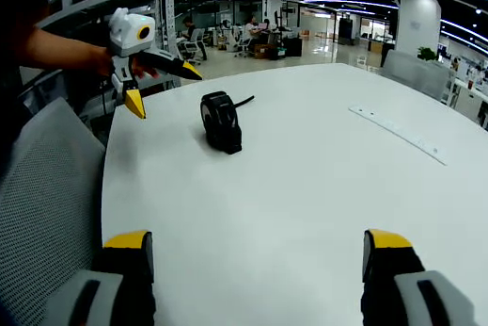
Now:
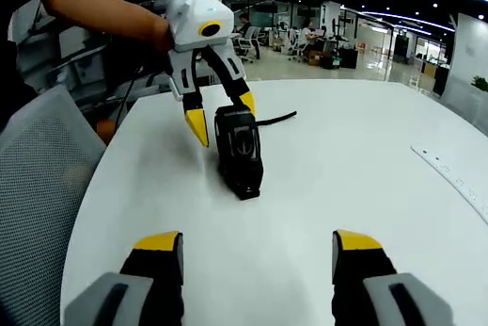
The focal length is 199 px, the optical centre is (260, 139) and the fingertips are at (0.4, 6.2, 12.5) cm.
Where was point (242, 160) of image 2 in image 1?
[226, 127]
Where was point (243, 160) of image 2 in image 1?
[227, 127]
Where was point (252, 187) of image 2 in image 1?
[236, 143]
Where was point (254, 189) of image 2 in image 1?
[237, 146]
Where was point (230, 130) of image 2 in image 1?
[217, 107]
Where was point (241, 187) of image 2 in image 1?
[228, 144]
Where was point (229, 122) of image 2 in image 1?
[215, 102]
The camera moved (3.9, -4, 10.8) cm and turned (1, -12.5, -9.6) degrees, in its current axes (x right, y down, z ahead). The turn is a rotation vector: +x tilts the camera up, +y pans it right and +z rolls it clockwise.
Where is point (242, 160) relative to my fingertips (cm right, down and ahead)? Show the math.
Match in image 1: (226, 127)
Lens distortion: small
Corrected for the turn = (226, 127) rotated by (-1, 12.5, 9.6) degrees = (272, 129)
Disparity in y = 129 − 160 = -31 px
Pixels from centre = 129 − 139 = -10 px
Depth = (focal length × move down − pixels from centre × move ahead) ÷ disparity = (199 × (-4) − (-10) × 10.8) ÷ (-31) = (-796 − (-108)) ÷ (-31) = -688 ÷ (-31) = 22.2 cm
Right of the camera = (x − centre x) × depth ÷ focal length = (242 − 260) × 22.2 ÷ 199 = -2.0 cm
Down from the camera = (y − centre y) × depth ÷ focal length = (160 − 139) × 22.2 ÷ 199 = 2.3 cm
From the fingertips = (right, down, depth) − fingertips = (-2.0, 2.3, 22.2) − (0.4, 6.2, 12.5) = (-2.4, -3.9, 9.7) cm
Would closing now pinch that exact spot? no
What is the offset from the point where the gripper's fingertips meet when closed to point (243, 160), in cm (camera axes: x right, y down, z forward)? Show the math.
Match in image 1: (227, 127)
Lens distortion: small
Corrected for the turn = (227, 127) rotated by (-1, 12.5, 9.6) degrees = (273, 129)
Disparity in y = 129 − 160 = -31 px
Pixels from centre = 129 − 139 = -10 px
Depth = (focal length × move down − pixels from centre × move ahead) ÷ disparity = (199 × (-4) − (-10) × 10.8) ÷ (-31) = (-796 − (-108)) ÷ (-31) = -688 ÷ (-31) = 22.2 cm
Right of the camera = (x − centre x) × depth ÷ focal length = (243 − 260) × 22.2 ÷ 199 = -1.9 cm
Down from the camera = (y − centre y) × depth ÷ focal length = (160 − 139) × 22.2 ÷ 199 = 2.3 cm
From the fingertips = (right, down, depth) − fingertips = (-1.9, 2.3, 22.2) − (0.4, 6.2, 12.5) = (-2.3, -3.9, 9.7) cm
Would closing now pinch that exact spot? no
